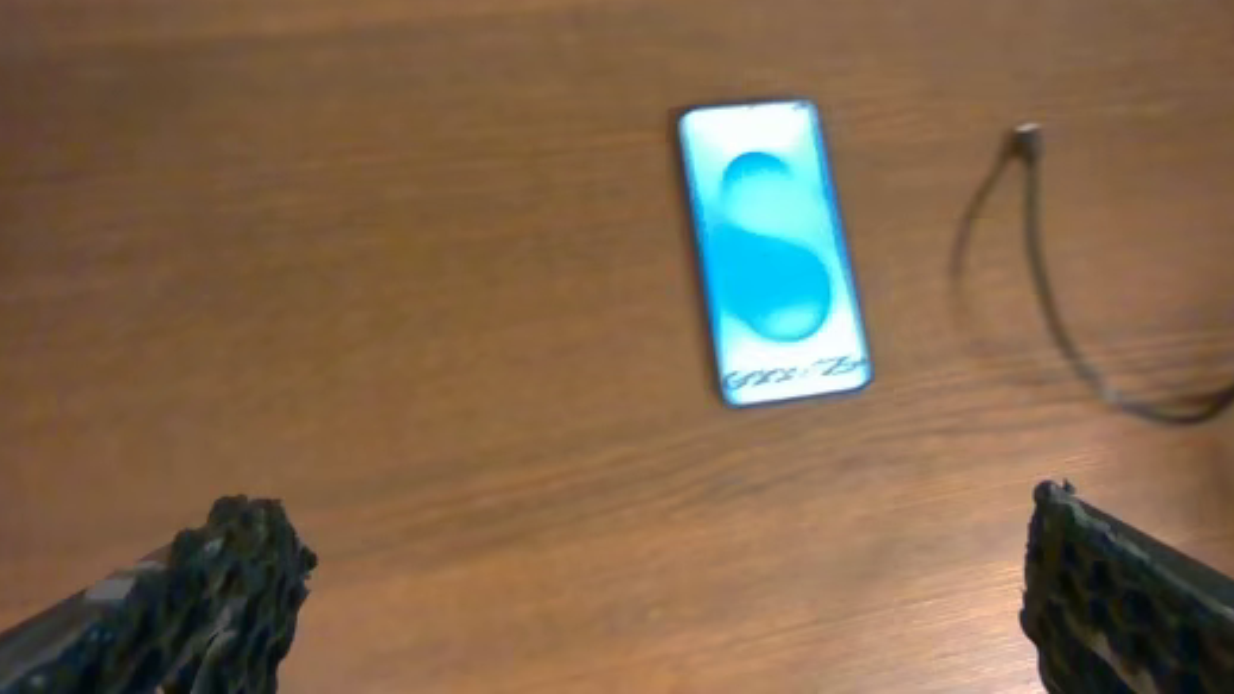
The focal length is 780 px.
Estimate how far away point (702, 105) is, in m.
0.422
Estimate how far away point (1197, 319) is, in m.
0.423
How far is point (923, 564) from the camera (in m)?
0.366
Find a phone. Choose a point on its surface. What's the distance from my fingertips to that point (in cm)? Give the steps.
Where the fingertips would meet: pixel (659, 541), depth ~ 9.5 cm
Phone: pixel (778, 281), depth ~ 39.0 cm
Ahead = object depth - fingertip depth = 39.0 - 9.5 = 29.5 cm
Right of the fingertips ~ 5.7 cm
Down from the fingertips ~ -2.7 cm
Distance = sqrt(ahead**2 + right**2 + down**2) = sqrt(29.5**2 + 5.7**2 + (-2.7)**2) = 30.2 cm
